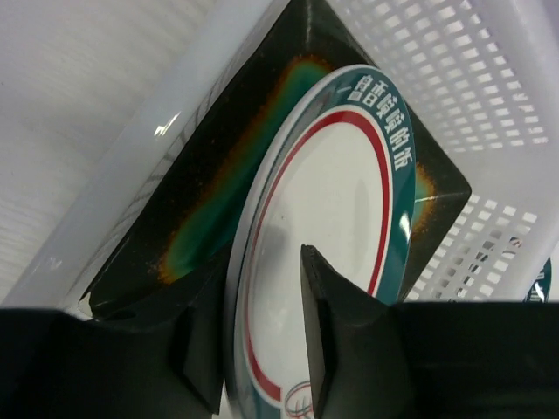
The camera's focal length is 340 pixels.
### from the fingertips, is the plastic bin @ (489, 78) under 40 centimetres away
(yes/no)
Yes

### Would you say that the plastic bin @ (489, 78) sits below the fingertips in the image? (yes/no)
No.

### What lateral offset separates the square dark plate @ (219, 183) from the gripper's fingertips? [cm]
It's 2.7 centimetres left.

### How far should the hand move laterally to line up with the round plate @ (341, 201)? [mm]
My estimate is 39 millimetres right.

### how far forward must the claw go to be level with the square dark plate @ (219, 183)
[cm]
Looks like 4.5 centimetres.

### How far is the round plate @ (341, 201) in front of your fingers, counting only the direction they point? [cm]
Around 4.6 centimetres to go.

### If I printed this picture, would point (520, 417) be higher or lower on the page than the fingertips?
Point (520, 417) is lower in the picture.

